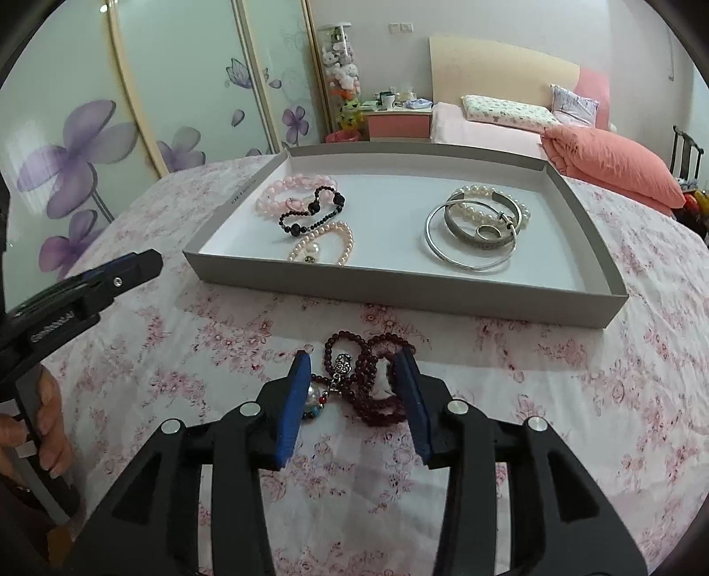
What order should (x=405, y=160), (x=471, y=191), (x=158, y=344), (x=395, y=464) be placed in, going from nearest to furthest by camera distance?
(x=395, y=464), (x=158, y=344), (x=471, y=191), (x=405, y=160)

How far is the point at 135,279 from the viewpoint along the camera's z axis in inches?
4.84

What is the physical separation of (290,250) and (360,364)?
117mm

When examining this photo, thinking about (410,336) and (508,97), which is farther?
(508,97)

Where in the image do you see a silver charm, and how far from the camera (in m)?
(342, 364), 0.147 m

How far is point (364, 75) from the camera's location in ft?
5.396

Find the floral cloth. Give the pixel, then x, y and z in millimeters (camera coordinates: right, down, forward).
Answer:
(554, 399), at (111, 62, 111)

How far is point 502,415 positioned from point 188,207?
41.9 cm

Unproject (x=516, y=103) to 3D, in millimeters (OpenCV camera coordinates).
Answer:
(1122, -1270, 1311)

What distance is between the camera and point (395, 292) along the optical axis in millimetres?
154

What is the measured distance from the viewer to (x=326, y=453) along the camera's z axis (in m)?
0.116

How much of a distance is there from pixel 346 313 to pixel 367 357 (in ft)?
0.112

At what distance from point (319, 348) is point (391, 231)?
0.114m

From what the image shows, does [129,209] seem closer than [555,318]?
No

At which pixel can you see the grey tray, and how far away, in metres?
(399, 286), 0.149 metres

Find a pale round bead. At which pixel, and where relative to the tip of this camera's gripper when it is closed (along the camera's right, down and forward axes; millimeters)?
[316, 395], offset (-21, 20, 6)

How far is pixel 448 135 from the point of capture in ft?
3.793

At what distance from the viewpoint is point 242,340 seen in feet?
0.549

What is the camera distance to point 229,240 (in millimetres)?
237

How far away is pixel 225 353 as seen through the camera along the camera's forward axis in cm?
16.2

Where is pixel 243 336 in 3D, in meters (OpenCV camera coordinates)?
(-0.073, 0.032, 0.170)

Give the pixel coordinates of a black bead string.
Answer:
(313,213)

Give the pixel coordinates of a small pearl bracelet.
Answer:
[328,244]
